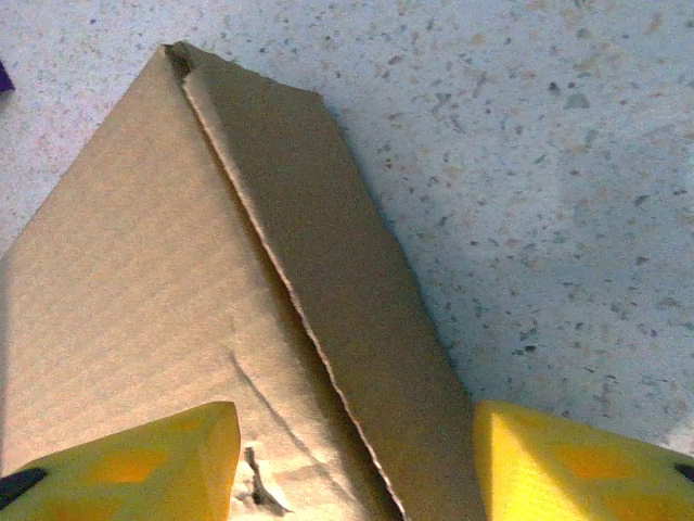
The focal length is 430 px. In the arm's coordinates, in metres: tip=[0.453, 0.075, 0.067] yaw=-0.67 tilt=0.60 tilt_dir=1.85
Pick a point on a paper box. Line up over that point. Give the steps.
Paper box: pixel (142, 294)
Spot straight below the gripper: (368, 410)
Error right in the image ≈ -0.069 m
Error up in the image ≈ 0.023 m
Image right, in the arm's axes = (cos(yaw), sin(yaw)) = (cos(-0.67), sin(-0.67)) = (0.784, -0.621)
Image up, in the arm's axes = (-sin(yaw), cos(yaw)) = (0.621, 0.784)
Move = error right × image right + error up × image up = -0.069 × (0.784, -0.621) + 0.023 × (0.621, 0.784) = (-0.040, 0.061) m
Goal = tip + move = (0.453, 0.075) + (-0.040, 0.061) = (0.413, 0.136) m
Length of the move = √((-0.040)² + 0.061²) = 0.073 m
Lined up to begin with (within 0.02 m)? 0.073 ≥ 0.02, so no
